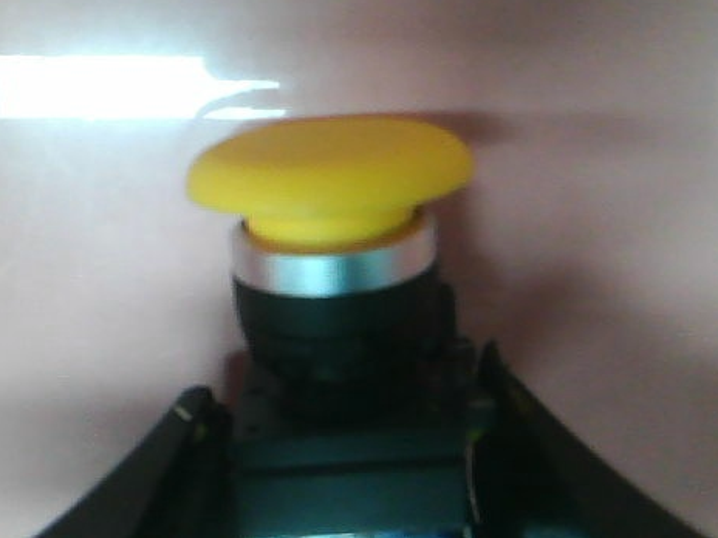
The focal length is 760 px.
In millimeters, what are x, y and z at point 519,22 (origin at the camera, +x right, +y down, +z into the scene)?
(24, -37, 115)

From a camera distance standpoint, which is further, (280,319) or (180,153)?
(180,153)

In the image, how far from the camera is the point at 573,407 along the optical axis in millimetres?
134

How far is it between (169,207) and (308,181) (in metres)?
0.04

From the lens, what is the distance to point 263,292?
99 millimetres

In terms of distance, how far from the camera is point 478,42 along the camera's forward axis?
11.5 cm

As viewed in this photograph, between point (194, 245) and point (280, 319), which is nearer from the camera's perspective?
point (280, 319)

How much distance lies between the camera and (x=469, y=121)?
0.12 m

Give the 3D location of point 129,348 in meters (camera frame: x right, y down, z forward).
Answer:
(-0.039, 0.013, 0.128)

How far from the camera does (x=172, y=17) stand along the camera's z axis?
0.11 m

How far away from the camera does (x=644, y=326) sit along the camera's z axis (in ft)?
0.43

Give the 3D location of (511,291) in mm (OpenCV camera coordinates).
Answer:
(25, 4, 127)

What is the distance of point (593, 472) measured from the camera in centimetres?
8.5

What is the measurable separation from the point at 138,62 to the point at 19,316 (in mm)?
47

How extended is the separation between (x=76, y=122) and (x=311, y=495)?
66 mm

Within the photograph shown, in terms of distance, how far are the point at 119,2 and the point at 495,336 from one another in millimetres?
80

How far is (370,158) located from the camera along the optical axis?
9.6 centimetres

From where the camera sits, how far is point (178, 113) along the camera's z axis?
0.382 feet

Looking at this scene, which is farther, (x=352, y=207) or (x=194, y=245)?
(x=194, y=245)

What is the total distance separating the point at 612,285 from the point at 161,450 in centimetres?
7.7
